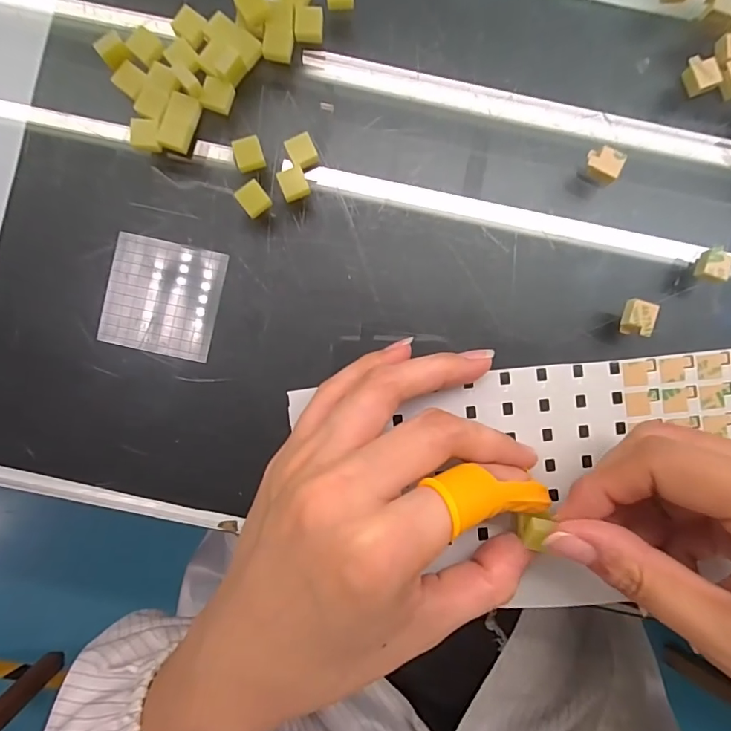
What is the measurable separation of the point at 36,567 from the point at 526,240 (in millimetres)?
1615

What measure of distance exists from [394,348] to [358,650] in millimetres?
98

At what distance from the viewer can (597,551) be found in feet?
0.450

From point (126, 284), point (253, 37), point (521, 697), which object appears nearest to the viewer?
point (253, 37)

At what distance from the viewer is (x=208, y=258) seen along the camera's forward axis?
2.342 metres

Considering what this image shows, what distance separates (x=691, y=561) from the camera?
162 mm

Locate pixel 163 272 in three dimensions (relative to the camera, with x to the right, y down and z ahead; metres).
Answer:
(-1.065, -0.490, 2.346)

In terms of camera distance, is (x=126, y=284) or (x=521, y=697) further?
(x=126, y=284)

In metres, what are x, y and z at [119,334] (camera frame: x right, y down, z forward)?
(-1.260, -0.158, 2.289)

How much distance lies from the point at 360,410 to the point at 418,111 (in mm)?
810

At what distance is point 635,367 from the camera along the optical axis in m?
0.176

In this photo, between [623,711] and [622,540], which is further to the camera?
[623,711]

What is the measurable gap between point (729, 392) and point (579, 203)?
0.753m

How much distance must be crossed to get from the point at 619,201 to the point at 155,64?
0.812 meters

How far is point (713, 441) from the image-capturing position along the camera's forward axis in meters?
0.141

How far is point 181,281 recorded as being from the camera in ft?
7.758

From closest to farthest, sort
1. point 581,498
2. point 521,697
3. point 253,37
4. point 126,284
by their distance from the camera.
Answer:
point 581,498
point 253,37
point 521,697
point 126,284

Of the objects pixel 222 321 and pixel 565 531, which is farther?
pixel 222 321

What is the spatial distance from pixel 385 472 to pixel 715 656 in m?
0.103

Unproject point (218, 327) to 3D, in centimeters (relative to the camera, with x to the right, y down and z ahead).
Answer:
(-79.6, -20.2, 240.7)

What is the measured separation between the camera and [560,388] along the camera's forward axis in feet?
0.575

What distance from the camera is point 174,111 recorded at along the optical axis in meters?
0.171

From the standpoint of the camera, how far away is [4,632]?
1.319 m
